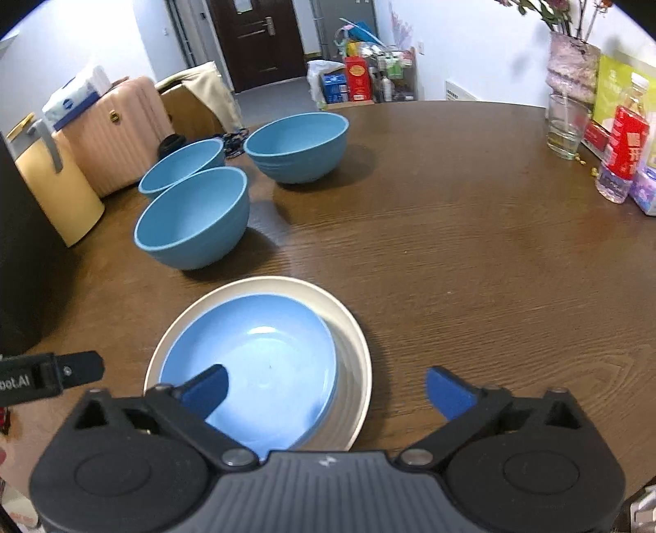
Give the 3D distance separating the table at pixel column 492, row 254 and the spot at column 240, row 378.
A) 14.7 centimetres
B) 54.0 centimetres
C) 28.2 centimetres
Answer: C)
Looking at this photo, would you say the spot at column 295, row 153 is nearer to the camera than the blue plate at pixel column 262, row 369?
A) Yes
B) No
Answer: B)
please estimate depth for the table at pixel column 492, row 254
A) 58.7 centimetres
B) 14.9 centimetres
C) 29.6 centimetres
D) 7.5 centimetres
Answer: C)
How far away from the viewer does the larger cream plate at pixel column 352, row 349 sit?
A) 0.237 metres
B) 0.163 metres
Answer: A)
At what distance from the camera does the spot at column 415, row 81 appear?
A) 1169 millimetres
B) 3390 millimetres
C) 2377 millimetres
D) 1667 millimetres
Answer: D)
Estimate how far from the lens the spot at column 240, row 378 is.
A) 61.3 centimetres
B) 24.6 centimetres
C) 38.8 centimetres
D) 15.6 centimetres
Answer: B)
